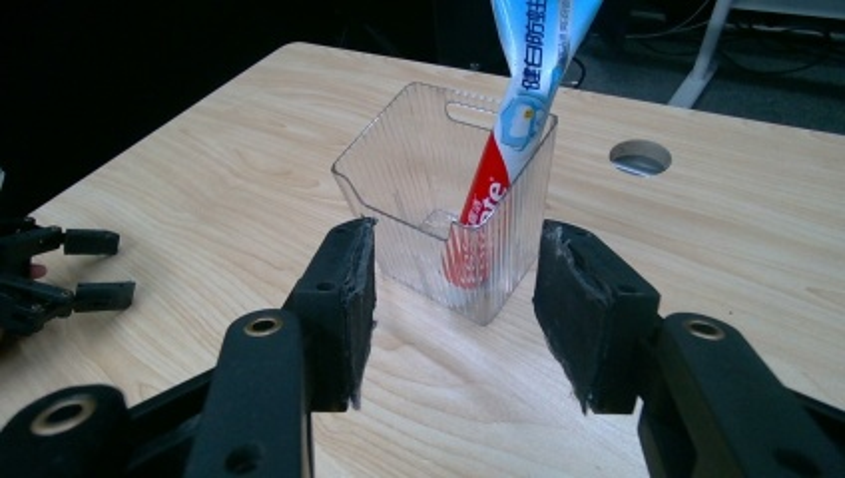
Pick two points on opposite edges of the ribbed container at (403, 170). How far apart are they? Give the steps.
Physical size ≈ 13.9 cm
Edge pixels: (412, 287), (469, 92)
Size in pixels = √((469 - 412)² + (287 - 92)²) = 203 px
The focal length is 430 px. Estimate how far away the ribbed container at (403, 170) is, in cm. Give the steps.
Distance from the camera = focal length × physical size / size in pixels = 430 × 13.9 / 203 = 29.4 cm
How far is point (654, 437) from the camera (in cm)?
6.8
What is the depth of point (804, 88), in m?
1.358
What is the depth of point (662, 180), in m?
0.354
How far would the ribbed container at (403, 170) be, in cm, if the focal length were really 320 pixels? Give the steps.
Distance from the camera = focal length × physical size / size in pixels = 320 × 13.9 / 203 = 21.9 cm
